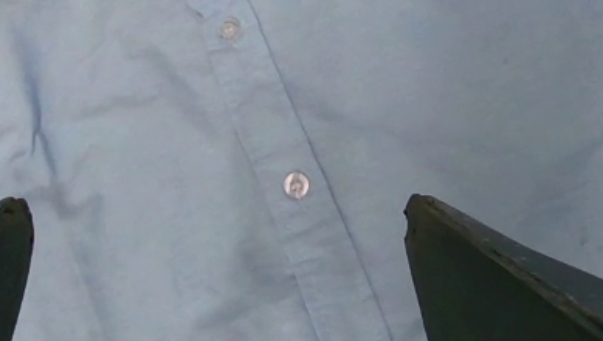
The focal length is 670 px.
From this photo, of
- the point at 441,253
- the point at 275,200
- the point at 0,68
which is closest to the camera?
the point at 441,253

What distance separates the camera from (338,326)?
0.296m

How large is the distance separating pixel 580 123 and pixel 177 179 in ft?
0.586

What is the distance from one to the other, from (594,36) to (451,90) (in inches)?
2.34

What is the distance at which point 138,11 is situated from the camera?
34.3 centimetres

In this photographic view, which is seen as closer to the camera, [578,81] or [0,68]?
[578,81]

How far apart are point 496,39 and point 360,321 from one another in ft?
0.439

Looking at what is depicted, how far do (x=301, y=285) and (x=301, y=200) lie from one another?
0.124 feet

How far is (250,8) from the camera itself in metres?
0.326

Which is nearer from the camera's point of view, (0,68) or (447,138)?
(447,138)

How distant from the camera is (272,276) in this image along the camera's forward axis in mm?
307

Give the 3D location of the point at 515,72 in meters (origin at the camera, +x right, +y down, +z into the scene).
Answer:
(0.089, -0.042, 0.291)

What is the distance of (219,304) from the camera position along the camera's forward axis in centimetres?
31.1

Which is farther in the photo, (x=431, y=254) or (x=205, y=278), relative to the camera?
(x=205, y=278)

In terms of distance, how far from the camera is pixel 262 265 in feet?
1.013

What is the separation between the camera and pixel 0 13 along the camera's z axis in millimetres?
366

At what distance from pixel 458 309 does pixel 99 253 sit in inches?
9.62

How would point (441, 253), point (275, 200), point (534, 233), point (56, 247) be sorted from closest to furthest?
point (441, 253) → point (534, 233) → point (275, 200) → point (56, 247)

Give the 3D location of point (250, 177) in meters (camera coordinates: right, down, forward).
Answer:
(-0.025, 0.003, 0.315)

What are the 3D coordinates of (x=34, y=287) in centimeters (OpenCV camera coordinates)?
(-13.6, 6.0, 33.1)

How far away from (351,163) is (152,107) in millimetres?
105

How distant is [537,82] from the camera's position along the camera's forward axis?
0.289 meters

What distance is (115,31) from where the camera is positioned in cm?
34.4
